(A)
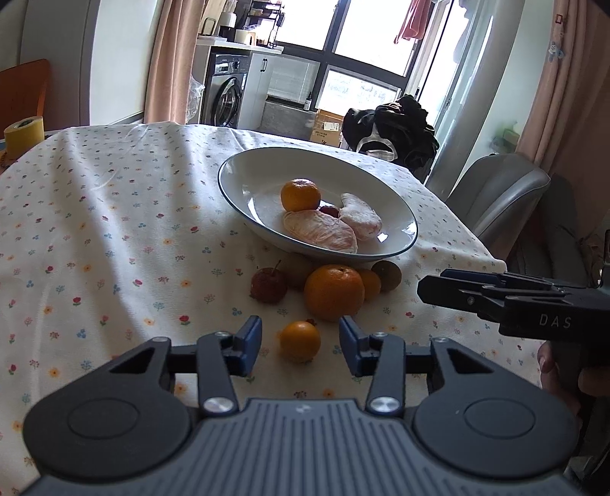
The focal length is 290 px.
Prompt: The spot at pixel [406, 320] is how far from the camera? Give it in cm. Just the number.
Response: 22.0

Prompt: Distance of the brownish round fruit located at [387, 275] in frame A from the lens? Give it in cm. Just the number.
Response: 23.3

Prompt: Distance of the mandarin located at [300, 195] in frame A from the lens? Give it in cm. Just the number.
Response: 26.3

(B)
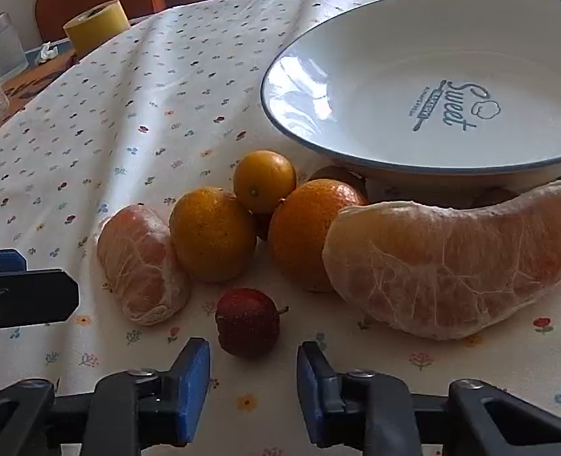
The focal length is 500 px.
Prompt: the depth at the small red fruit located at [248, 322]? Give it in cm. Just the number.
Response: 17.0

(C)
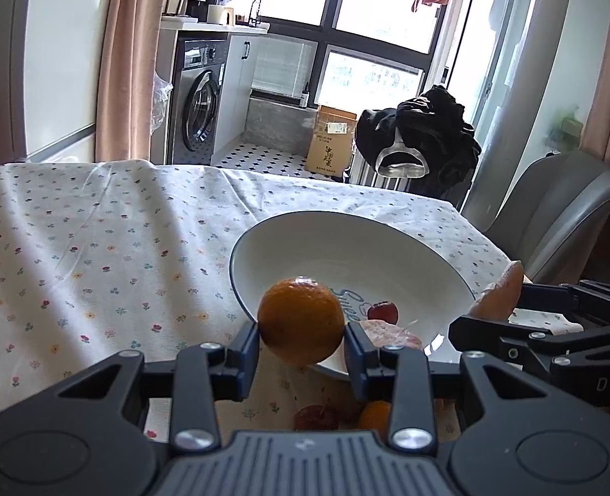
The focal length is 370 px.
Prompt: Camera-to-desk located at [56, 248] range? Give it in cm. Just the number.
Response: 28.2

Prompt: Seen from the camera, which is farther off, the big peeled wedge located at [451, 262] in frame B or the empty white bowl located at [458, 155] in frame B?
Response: empty white bowl

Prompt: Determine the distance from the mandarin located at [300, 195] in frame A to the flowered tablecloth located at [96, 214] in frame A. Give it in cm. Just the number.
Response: 19.1

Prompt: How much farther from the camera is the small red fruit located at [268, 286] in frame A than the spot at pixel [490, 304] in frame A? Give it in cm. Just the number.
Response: 6.5

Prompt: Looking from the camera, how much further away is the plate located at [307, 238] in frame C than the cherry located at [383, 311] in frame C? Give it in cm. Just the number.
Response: 6.7

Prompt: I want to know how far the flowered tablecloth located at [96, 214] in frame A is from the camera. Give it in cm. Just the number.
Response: 19.9

